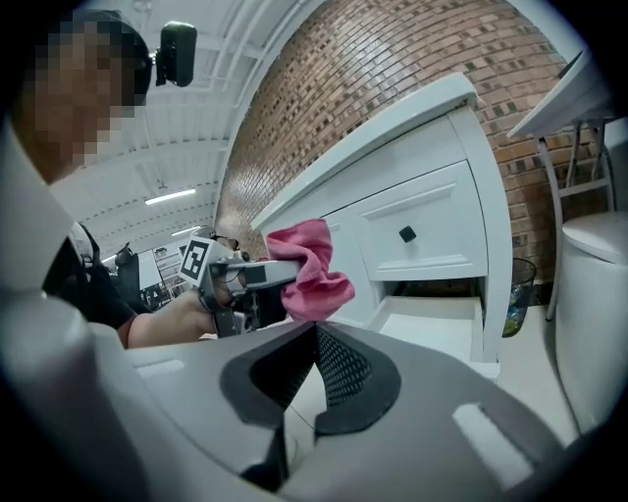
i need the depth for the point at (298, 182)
44.2 cm
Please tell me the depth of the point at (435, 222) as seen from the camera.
24.8 cm
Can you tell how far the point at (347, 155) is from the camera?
30.0 cm
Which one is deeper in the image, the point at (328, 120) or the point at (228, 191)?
the point at (228, 191)
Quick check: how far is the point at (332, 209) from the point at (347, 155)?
16.4 cm
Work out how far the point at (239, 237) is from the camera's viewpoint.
307.9 cm
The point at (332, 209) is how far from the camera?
43.2 cm
